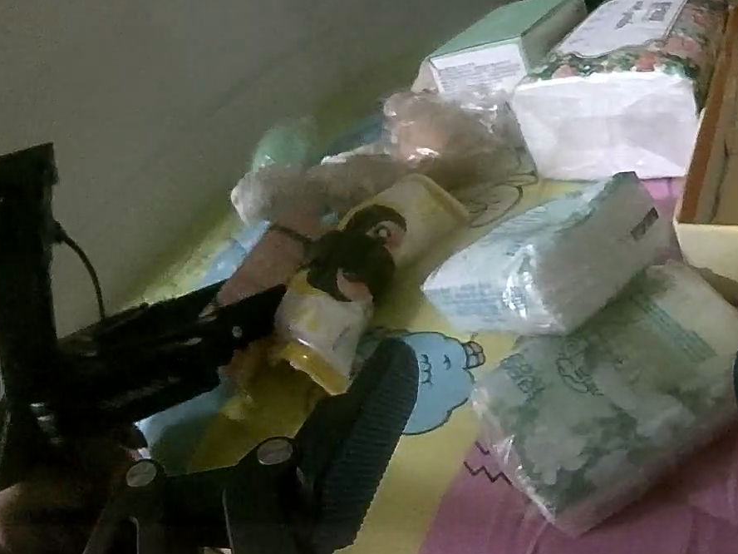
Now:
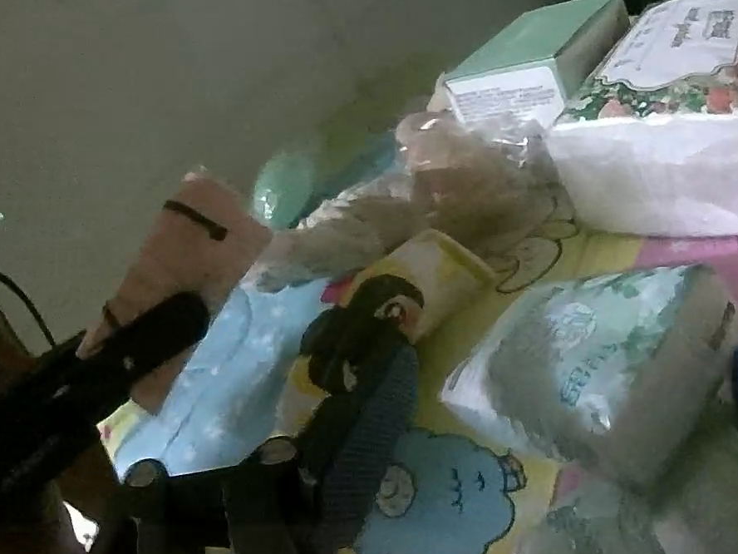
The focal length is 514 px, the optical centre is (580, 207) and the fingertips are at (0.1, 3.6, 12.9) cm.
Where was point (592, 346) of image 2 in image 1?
[537, 221]
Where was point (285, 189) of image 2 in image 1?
[282, 157]
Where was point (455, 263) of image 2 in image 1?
[434, 201]
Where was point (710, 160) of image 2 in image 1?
[641, 111]
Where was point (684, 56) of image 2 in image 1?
[624, 34]
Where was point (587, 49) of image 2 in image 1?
[549, 32]
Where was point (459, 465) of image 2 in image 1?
[429, 352]
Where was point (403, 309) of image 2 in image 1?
[389, 231]
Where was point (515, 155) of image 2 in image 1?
[486, 119]
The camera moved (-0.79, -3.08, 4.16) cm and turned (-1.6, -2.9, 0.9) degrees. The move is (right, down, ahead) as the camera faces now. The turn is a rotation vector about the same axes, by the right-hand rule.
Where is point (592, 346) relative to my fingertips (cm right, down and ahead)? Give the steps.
Same point in image 1: (537, 221)
Lens distortion: small
With the camera's turn undone = (537, 221) rotated by (1.6, 2.9, -0.9) degrees = (563, 207)
Parallax in y = 207 - 346 = -139 px
Pixels from centre = 207 - 207 = 0 px
Depth = (focal length · move down - pixels from centre · move ahead) / parallax = (514 · (-3.08) - 0 · 4.16) / (-139) = (-1583.12 - 0) / (-139) = -1583.12 / (-139) = 11.4 cm
Right of the camera = (x - centre x) · depth / focal length = (592 - 580) · 11.4 / 514 = 0.3 cm
Down from the camera = (y - centre y) · depth / focal length = (346 - 207) · 11.4 / 514 = 3.1 cm
Offset = (right, down, depth) - fingertips = (0.3, 3.1, 11.4) - (0.1, 3.6, 12.9) = (0.2, -0.5, -1.5) cm
Between the fingers? yes
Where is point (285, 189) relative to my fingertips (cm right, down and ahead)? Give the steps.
Same point in image 1: (282, 157)
Lens distortion: too large to triangulate
Depth ≈ 29.6 cm
Right of the camera ≈ -19.3 cm
Down from the camera ≈ -1.2 cm
Offset = (right, down, depth) - fingertips = (-19.3, -1.2, 29.6) - (0.1, 3.6, 12.9) = (-19.4, -4.8, 16.7) cm
Between the fingers? no
